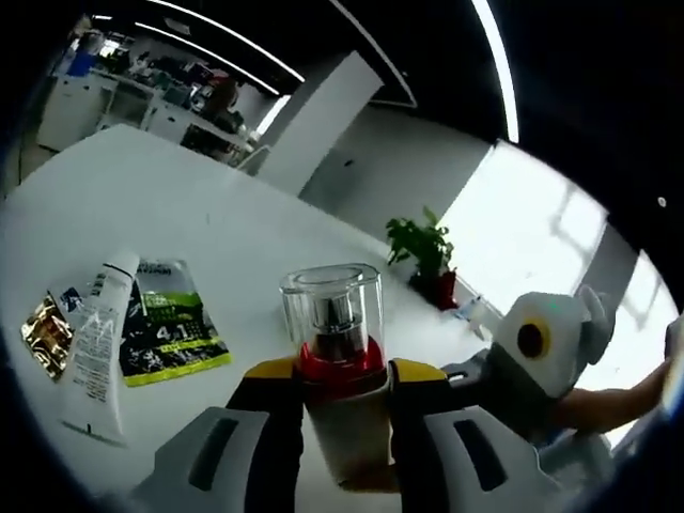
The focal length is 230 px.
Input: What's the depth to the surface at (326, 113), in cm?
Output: The surface at (326, 113) sits about 251.4 cm away.
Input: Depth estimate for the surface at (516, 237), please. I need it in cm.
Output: 196.2 cm, roughly.
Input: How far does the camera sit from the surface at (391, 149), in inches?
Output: Roughly 119.2 in from the viewpoint.
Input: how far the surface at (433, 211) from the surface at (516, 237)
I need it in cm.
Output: Roughly 106.7 cm in a straight line.
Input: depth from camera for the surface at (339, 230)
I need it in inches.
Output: 44.8 in, roughly.
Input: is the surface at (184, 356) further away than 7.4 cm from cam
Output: yes
